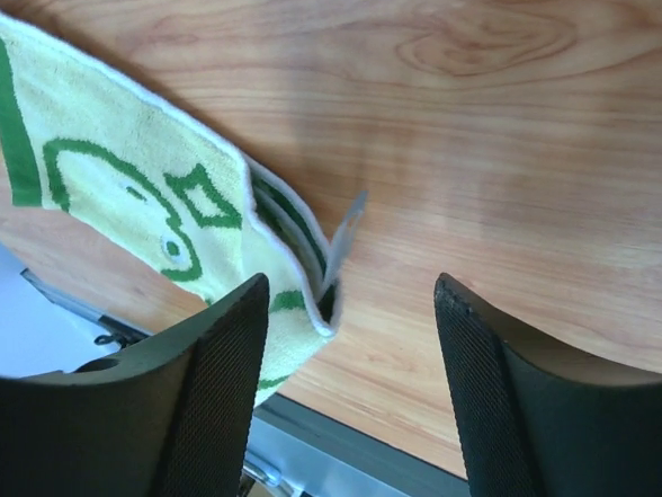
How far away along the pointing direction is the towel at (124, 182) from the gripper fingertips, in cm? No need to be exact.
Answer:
~9 cm
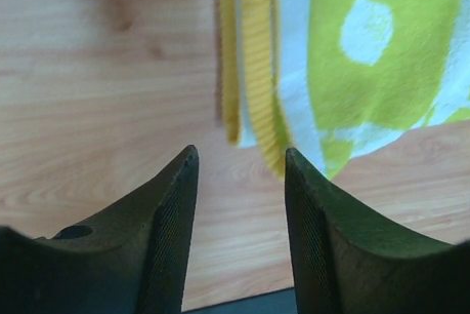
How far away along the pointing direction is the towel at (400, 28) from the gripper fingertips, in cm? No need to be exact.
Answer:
~7 cm
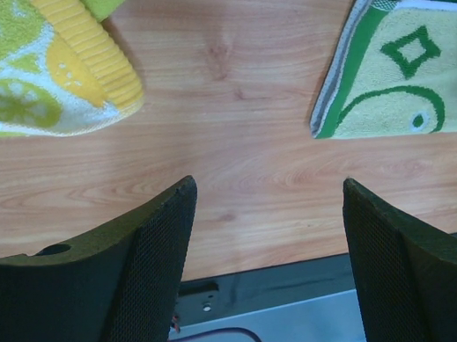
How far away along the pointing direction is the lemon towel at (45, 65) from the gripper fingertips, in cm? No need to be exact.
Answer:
~5 cm
